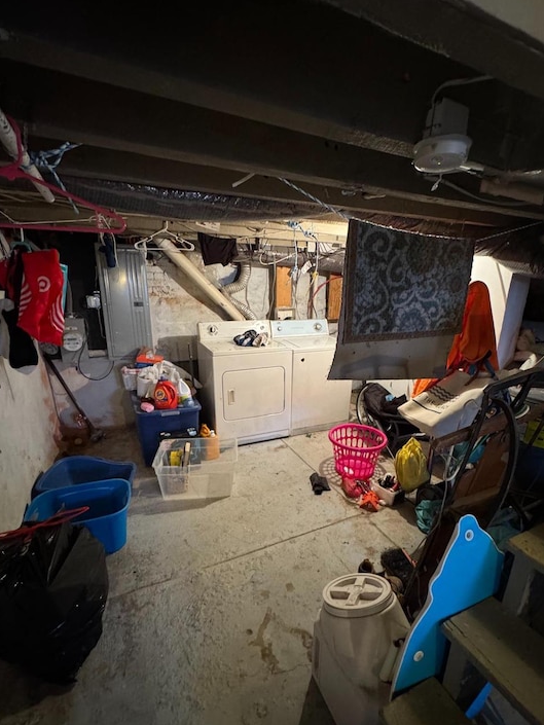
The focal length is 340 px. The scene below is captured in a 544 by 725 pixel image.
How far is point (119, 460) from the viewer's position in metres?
3.15

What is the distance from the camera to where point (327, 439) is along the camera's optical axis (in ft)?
11.6

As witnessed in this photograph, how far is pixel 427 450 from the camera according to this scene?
98.8 inches

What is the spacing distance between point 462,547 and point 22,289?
90.4 inches

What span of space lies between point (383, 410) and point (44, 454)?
2.99 meters

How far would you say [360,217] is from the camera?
1.88m

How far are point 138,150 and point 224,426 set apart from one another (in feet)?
8.47

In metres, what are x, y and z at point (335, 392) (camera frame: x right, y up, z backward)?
(0.71, -0.35, -3.64)

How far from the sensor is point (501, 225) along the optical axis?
2.15 meters

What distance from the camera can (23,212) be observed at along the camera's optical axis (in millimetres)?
2346

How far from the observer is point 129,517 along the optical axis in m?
2.38

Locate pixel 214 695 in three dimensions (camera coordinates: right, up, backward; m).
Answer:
(-0.24, -1.39, -1.30)

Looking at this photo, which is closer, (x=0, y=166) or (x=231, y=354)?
(x=0, y=166)

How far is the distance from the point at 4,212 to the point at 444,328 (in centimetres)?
282

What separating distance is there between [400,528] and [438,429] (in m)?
0.75

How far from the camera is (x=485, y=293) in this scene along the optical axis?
232 cm

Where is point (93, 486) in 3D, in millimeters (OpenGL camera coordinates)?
(-1151, -819, -2179)

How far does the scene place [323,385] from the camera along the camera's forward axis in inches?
140

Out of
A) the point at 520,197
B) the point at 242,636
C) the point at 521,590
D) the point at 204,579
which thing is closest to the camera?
the point at 521,590

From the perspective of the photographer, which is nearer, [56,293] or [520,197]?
[520,197]

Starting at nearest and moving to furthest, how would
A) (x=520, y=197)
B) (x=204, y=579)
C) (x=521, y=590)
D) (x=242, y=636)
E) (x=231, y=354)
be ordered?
(x=521, y=590) < (x=520, y=197) < (x=242, y=636) < (x=204, y=579) < (x=231, y=354)

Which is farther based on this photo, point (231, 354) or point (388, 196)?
point (231, 354)

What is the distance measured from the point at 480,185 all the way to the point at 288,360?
2250 millimetres
